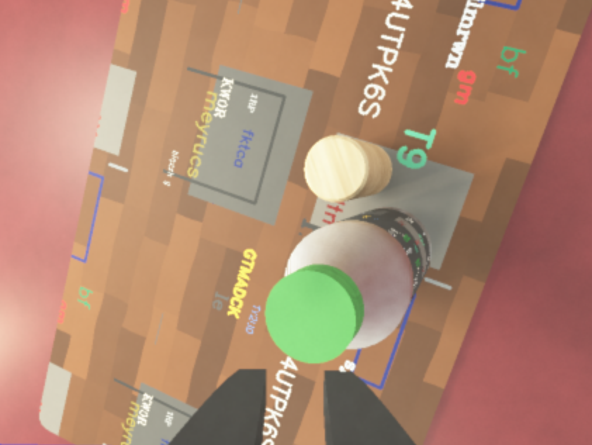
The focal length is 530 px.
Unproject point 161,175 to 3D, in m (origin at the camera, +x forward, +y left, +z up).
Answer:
(0.360, 0.090, 0.031)

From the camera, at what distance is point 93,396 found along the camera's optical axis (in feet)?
1.30

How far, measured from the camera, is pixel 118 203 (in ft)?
1.22

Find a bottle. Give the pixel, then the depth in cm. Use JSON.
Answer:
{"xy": [329, 297], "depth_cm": 16.5}

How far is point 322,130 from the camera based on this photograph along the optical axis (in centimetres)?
32.1

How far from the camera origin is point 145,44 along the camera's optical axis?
1.163ft

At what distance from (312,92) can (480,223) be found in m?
0.12

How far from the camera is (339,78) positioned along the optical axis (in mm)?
315

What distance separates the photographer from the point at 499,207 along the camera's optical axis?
29.3cm

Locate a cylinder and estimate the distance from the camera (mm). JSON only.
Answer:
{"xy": [346, 169], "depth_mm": 245}

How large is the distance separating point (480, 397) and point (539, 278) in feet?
0.26

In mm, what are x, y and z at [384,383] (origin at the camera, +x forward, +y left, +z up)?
(322, -54, -98)

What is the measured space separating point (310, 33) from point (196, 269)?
16.6cm

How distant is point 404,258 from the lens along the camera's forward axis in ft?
0.69

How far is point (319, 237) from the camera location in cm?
20.5

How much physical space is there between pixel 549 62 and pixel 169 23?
0.23m
